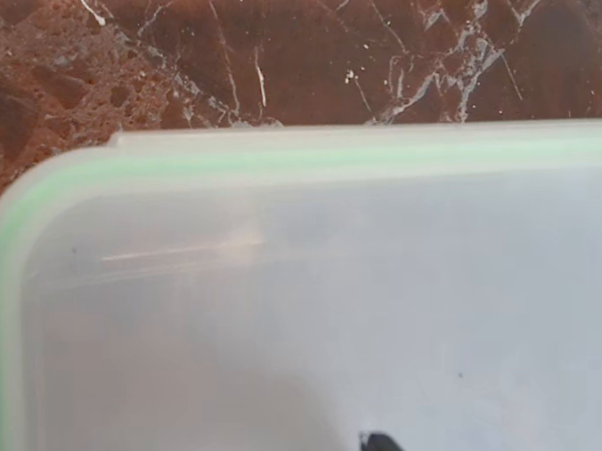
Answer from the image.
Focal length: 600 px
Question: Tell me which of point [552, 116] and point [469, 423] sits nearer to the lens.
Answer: point [469, 423]

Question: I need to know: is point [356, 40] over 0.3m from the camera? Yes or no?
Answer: no

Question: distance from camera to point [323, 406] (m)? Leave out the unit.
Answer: 0.112

